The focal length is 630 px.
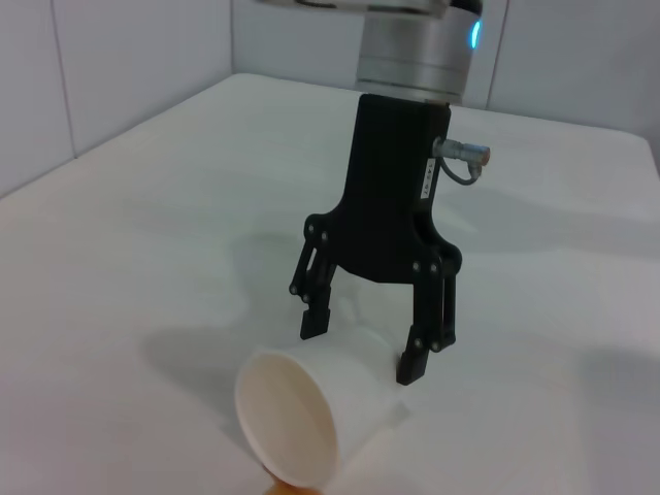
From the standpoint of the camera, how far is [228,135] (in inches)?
29.41

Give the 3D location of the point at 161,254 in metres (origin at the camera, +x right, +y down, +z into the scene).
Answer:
(-0.131, 0.003, 0.510)

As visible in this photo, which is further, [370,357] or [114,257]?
[114,257]

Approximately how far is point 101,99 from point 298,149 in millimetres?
219

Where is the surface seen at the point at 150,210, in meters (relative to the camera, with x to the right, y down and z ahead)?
(-0.157, -0.036, 0.573)

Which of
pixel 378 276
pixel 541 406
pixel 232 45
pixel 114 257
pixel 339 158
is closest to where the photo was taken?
pixel 378 276

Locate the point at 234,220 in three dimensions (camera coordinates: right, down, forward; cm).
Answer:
(-8.0, -2.7, 56.8)

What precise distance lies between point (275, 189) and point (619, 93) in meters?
0.508

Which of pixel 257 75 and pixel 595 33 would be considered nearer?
pixel 595 33

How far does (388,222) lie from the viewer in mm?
317

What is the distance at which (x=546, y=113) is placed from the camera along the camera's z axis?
0.883 meters

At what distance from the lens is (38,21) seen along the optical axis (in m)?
0.570

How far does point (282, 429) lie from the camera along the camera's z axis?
31.0 cm

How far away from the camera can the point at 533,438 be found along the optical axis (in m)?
0.367

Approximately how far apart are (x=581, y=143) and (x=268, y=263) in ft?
1.629

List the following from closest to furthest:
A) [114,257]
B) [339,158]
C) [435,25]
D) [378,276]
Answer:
[435,25]
[378,276]
[114,257]
[339,158]

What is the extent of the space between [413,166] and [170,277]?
24.8cm

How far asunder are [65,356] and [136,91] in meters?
0.428

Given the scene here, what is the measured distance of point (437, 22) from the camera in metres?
0.282

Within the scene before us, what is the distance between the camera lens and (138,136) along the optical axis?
72.4 centimetres

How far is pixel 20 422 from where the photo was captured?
350 mm

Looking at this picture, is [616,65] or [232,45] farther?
[232,45]

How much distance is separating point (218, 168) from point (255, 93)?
269mm
